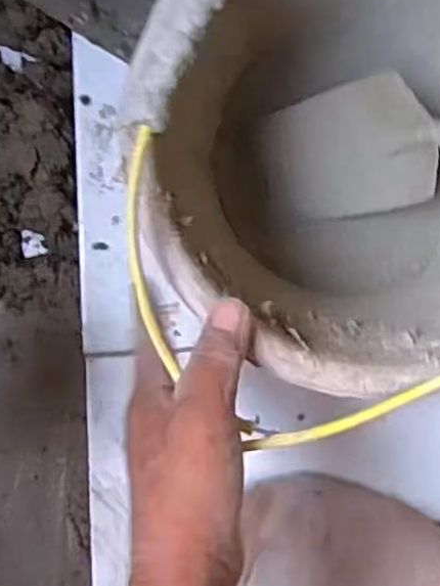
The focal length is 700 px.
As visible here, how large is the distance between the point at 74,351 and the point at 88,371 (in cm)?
2.0

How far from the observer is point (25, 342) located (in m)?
0.541

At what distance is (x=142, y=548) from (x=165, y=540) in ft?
0.033

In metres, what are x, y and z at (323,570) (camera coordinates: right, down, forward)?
(0.069, 0.180, 0.484)

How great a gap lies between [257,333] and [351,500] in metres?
0.226

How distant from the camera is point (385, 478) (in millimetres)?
534

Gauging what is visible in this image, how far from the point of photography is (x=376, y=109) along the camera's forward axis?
450 mm

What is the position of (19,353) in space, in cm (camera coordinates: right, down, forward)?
(-15.1, 4.3, 54.1)

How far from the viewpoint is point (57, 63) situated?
549mm

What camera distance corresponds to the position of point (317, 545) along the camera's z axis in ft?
1.602

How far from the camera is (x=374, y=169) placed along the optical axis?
1.527ft

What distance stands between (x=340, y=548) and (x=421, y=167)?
0.260 m

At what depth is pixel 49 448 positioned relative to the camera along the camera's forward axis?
1.782 feet

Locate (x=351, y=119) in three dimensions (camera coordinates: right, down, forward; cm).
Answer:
(8.9, -11.8, 46.0)

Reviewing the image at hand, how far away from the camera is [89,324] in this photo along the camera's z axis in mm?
533

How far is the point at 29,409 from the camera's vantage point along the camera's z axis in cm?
54.3
